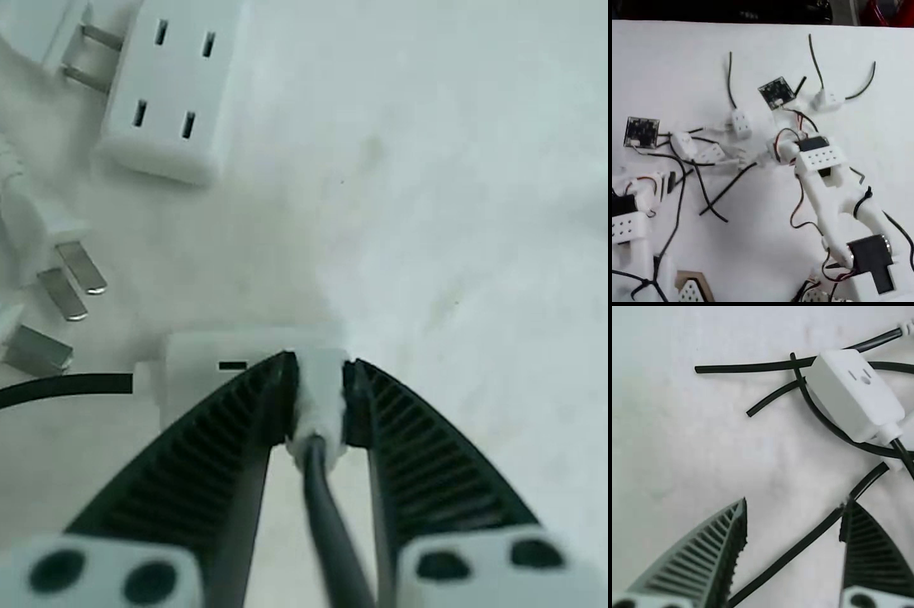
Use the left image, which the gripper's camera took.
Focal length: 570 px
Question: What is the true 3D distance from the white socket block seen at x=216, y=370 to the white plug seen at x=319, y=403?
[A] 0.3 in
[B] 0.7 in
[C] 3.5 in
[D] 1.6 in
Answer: D

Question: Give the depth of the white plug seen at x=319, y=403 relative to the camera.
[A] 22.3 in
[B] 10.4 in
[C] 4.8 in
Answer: C

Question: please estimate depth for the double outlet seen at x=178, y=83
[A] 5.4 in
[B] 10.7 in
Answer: A

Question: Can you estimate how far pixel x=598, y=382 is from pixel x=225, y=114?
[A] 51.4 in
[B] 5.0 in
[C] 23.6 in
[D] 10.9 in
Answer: B

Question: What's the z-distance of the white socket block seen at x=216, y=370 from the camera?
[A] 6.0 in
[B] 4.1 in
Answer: A

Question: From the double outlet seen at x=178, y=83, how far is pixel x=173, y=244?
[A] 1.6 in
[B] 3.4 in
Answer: A

